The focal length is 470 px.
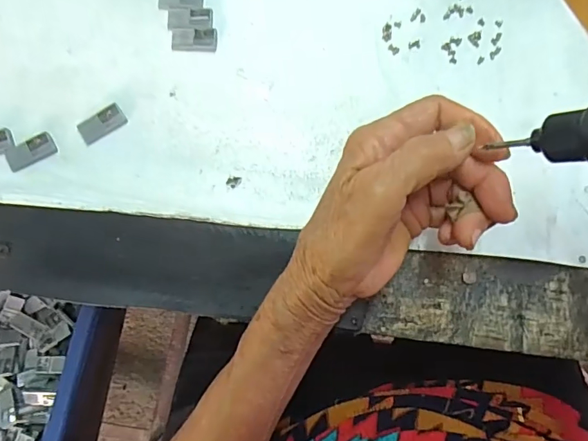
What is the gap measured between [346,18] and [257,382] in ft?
0.746

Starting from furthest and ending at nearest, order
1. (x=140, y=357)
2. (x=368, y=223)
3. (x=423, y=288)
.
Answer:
1. (x=140, y=357)
2. (x=423, y=288)
3. (x=368, y=223)

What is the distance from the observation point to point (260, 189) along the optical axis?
28.0 centimetres

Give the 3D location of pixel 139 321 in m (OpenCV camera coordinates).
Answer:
(-0.302, 0.197, 0.910)

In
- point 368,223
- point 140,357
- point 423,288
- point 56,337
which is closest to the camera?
point 368,223

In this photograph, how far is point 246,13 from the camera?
0.980ft

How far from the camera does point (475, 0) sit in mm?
302

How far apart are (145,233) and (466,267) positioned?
0.618ft

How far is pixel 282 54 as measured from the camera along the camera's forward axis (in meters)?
0.296

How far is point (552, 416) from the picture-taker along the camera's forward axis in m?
0.351

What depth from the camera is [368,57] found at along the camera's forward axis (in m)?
0.294

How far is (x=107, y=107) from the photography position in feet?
0.925

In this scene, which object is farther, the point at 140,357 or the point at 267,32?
the point at 140,357

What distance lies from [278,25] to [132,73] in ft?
0.318

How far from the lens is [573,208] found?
0.284 metres

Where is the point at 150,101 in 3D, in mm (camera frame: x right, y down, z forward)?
(-89, -73, 288)

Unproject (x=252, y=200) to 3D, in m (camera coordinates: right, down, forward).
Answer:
(-0.024, -0.012, 0.275)

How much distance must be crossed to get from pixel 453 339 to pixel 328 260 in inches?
4.56

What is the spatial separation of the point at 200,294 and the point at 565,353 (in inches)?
8.49

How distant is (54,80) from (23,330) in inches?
8.39

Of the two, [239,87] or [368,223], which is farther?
[239,87]

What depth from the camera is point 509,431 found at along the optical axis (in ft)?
1.045
